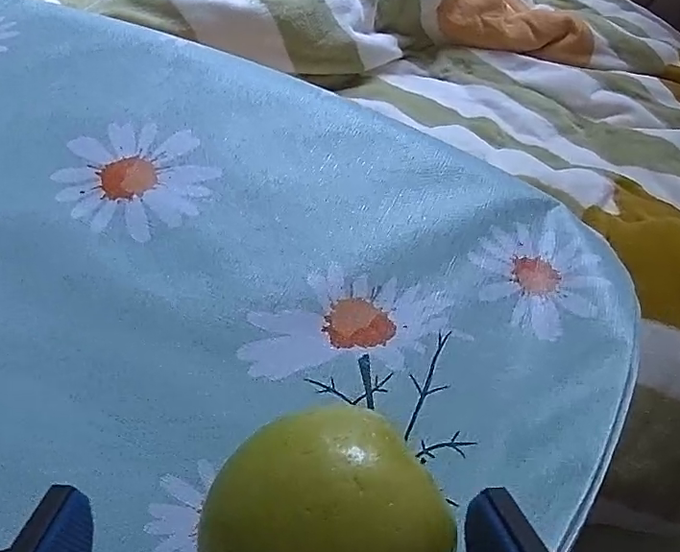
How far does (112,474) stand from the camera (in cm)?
14.2

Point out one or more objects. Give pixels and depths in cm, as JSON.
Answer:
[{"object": "apple", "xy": [328, 526], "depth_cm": 10.1}]

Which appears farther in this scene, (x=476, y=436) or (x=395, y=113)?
(x=395, y=113)

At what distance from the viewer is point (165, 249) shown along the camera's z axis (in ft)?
0.618

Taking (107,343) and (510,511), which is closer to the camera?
(510,511)

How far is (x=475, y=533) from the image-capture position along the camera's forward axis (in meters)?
0.105

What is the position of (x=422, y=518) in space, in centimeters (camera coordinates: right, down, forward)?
(1.6, 4.6, 10.5)

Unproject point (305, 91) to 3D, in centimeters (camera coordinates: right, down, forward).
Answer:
(-1.4, -8.2, 25.4)

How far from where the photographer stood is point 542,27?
694mm

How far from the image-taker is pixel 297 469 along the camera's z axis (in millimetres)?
107

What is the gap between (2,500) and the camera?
0.426 feet

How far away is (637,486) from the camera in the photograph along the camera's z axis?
326 millimetres

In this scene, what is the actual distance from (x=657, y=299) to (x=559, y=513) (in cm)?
28.6

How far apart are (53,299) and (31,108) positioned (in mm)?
102

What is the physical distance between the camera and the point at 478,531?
0.335 feet

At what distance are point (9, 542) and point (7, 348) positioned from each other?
0.196 ft

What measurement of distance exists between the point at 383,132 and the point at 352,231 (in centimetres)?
6.0

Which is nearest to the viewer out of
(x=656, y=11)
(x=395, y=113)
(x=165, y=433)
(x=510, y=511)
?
(x=510, y=511)
